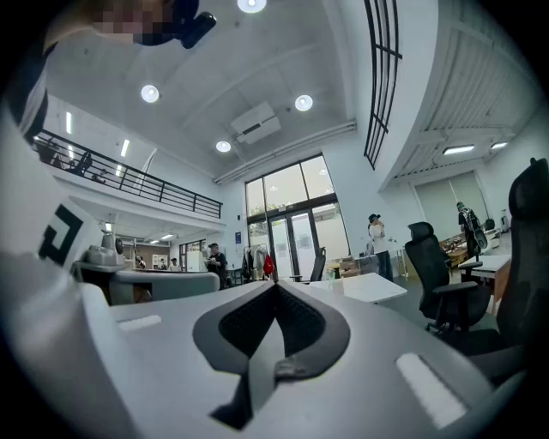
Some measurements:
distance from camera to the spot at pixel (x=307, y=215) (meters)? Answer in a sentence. Relative to the camera, the spot at pixel (x=307, y=215) sits at a depth of 4.28m.
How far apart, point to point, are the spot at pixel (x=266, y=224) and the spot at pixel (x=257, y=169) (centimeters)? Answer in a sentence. The spot at pixel (x=257, y=169) lies at a distance from the spot at pixel (x=266, y=224) of about 231cm.
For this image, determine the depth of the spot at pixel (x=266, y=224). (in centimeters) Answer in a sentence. Along the camera's viewing axis, the spot at pixel (x=266, y=224) is 487cm out.
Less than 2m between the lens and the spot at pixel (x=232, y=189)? no
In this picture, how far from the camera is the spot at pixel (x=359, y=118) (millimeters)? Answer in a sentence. The z-distance from the camera to the spot at pixel (x=359, y=118) is 2857mm.
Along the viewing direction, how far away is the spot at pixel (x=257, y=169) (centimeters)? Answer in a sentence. From where the picture was taken, the spot at pixel (x=257, y=169) is about 515cm away.
